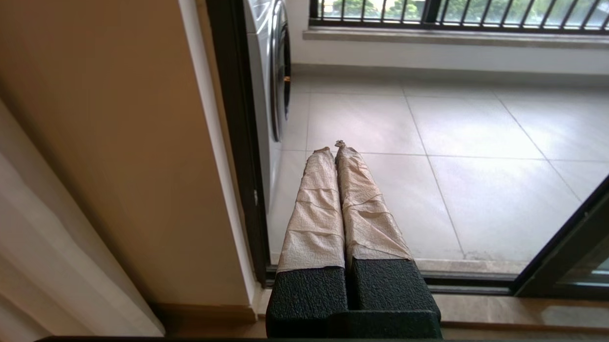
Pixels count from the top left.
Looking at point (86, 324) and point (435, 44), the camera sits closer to point (86, 324).
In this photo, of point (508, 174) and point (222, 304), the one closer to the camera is point (222, 304).
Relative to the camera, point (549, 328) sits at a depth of 92.9 cm.
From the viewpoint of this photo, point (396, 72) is 204.4 cm away.
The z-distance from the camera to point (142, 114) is 46.5 cm.
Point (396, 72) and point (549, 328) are 156.8 cm apart.
